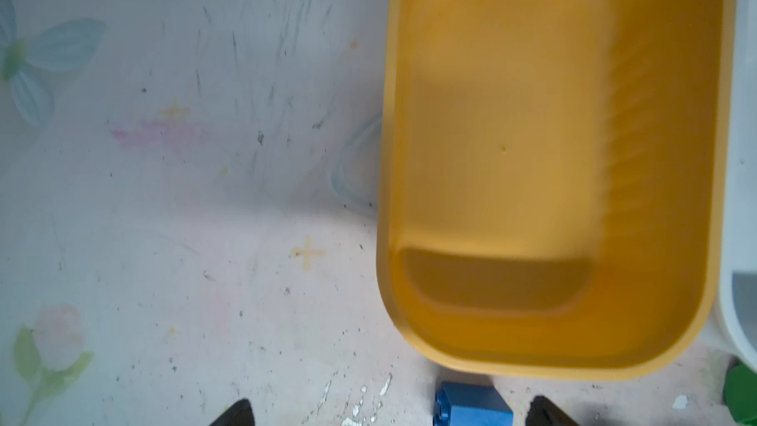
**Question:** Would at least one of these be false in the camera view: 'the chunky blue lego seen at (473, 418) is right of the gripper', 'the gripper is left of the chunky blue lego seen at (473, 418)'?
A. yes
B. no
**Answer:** B

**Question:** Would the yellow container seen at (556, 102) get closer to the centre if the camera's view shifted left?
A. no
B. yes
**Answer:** A

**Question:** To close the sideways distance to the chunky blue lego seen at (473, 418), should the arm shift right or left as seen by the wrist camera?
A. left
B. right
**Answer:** B

